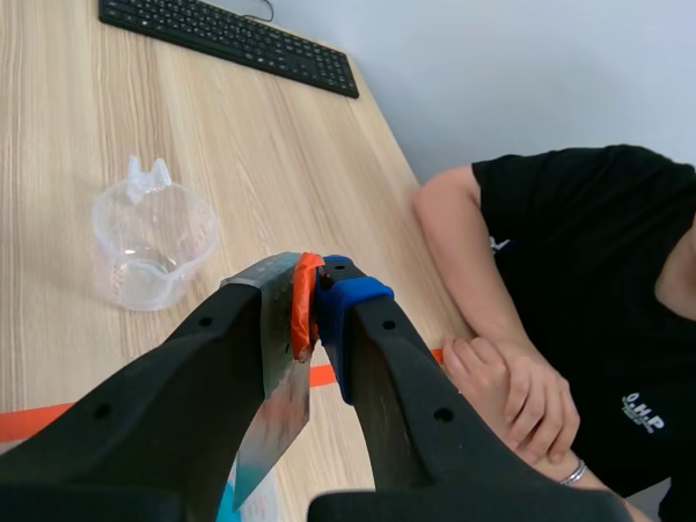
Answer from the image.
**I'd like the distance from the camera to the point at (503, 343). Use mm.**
Roughly 522 mm.

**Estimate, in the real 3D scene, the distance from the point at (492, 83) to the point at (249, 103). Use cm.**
About 45 cm.

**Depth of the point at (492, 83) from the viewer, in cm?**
83 cm.

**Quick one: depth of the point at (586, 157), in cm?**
Close to 59 cm.

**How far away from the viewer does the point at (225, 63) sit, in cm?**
It's 68 cm away.

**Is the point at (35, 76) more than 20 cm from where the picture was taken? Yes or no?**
Yes

